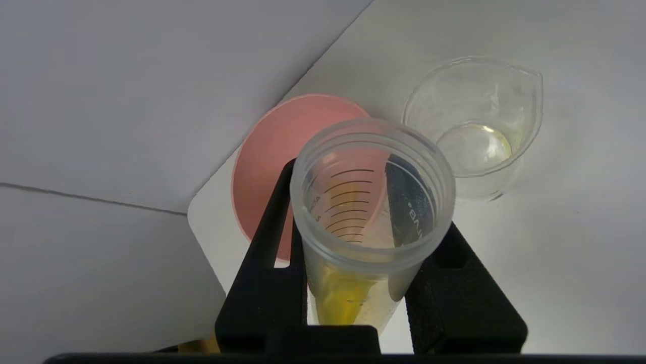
How far from the camera would you say point (242,194) is? Answer: approximately 313mm
Can you tell if point (327,103) is closer to the camera than point (113,213)? Write 1 for yes and 0 for no. Answer: 1
Ranking point (54,247) and point (486,209) by distance from the camera, which comes out farther? Answer: point (54,247)
How far is point (222,108) from where the picture was taken? Answer: approximately 358mm
How far does point (232,311) lie from the point of view of this shot? Answer: approximately 68mm
